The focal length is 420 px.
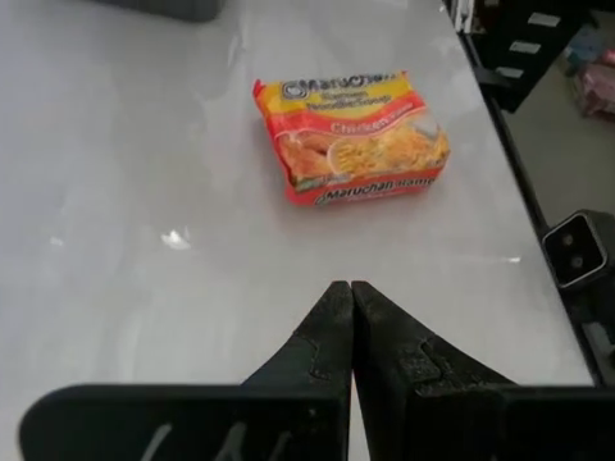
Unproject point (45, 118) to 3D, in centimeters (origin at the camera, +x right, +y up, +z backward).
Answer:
(-19.2, 8.2, -30.5)

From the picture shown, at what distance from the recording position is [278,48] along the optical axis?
39.7cm

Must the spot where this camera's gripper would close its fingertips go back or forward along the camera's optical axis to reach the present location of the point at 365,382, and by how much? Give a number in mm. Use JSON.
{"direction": "back", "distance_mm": 26}

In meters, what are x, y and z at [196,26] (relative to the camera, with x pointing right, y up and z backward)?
(-0.105, 0.194, -0.395)

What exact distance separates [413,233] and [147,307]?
0.610ft

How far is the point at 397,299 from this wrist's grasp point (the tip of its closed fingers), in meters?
0.17

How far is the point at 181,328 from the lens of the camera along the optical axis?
0.24m

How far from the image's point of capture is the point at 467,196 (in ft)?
1.08

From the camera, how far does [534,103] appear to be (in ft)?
6.10

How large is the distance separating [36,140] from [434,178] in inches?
11.38

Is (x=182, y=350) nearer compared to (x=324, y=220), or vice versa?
(x=182, y=350)

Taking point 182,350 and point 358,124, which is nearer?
point 182,350

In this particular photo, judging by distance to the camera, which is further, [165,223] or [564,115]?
[564,115]

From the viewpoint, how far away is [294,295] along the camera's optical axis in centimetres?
26.2

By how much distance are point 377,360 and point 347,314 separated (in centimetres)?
1.2

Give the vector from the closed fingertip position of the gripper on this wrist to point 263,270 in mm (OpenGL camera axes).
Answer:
(-40, -6, -159)

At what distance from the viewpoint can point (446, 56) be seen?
1.408 feet

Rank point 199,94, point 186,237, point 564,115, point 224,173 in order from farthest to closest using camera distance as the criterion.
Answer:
point 564,115
point 199,94
point 224,173
point 186,237

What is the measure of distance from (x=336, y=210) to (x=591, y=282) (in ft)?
0.59

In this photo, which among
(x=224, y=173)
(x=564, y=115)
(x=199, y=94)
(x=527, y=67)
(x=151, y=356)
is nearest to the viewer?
(x=151, y=356)

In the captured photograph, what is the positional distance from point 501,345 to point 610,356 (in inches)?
2.92

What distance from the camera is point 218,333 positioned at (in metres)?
0.24

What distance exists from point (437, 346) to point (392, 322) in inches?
0.47

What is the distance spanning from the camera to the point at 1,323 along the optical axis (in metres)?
0.23

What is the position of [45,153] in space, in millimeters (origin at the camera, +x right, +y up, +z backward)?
(-182, 54, -289)

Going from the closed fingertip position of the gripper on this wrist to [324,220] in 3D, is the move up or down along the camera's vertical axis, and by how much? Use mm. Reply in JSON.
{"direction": "up", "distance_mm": 27}

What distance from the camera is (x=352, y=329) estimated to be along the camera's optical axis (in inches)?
3.13
